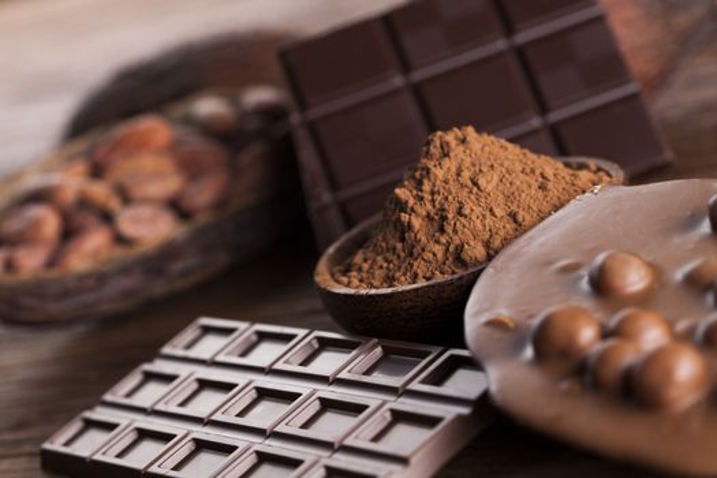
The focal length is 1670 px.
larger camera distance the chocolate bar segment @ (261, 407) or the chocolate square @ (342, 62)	The chocolate square.
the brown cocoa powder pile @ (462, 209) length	8 cm.
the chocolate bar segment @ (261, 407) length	3 cm.
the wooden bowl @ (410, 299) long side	9 cm.
